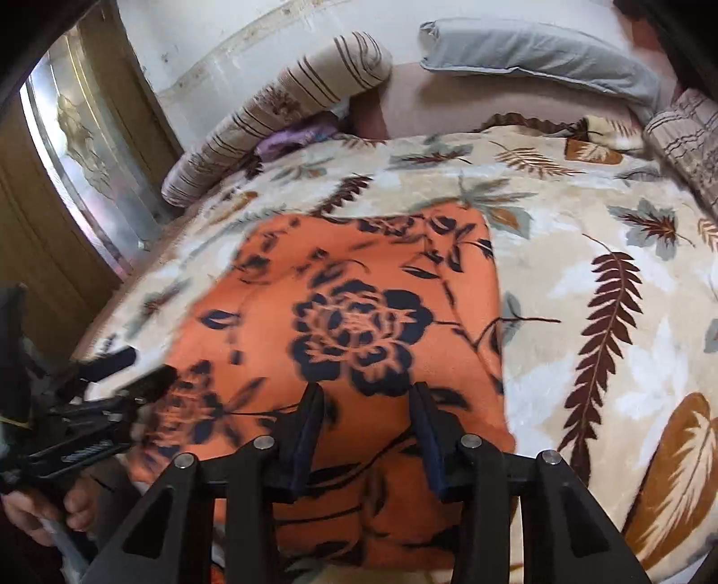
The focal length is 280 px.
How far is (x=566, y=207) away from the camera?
9.71 inches

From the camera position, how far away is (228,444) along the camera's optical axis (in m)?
0.112

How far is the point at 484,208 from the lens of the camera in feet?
0.933

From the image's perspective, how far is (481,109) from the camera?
0.422 m

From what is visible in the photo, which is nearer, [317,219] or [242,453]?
[242,453]

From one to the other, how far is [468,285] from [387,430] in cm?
8.8

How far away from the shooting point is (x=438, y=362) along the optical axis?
12.0 centimetres

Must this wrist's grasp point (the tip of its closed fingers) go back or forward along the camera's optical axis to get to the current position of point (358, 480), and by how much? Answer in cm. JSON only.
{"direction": "back", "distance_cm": 3.1}

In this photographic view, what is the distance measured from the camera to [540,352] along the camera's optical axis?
0.523 ft

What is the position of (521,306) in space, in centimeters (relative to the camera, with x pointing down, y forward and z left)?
(-0.8, 19.1, -12.4)

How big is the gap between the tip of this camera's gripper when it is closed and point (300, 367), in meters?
0.037

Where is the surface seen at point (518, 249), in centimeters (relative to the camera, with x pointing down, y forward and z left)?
(-6.3, 23.0, -15.0)

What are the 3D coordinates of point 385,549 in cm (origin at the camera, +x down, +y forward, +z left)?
(8.9, 7.7, -0.8)

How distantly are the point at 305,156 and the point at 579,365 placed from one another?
2.155ft

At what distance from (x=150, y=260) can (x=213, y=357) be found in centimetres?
61.7

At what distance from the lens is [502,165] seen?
13.22 inches

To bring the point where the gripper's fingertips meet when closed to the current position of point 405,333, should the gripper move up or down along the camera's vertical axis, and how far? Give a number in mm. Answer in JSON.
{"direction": "up", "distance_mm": 28}

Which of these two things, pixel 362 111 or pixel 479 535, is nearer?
pixel 479 535

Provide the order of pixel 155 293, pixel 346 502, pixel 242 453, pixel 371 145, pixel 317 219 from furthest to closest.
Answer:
pixel 371 145 → pixel 155 293 → pixel 317 219 → pixel 346 502 → pixel 242 453

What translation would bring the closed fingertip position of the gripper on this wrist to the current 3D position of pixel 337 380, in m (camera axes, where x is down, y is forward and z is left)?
(-0.006, 0.001, 0.014)

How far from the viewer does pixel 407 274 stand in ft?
0.526

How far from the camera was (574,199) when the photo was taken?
0.249 meters

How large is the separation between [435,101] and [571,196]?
1.270ft

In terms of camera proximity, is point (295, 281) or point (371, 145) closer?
point (295, 281)

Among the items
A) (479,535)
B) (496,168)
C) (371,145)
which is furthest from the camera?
(371,145)

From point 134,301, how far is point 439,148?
0.660m

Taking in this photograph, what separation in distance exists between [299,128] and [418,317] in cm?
61.9
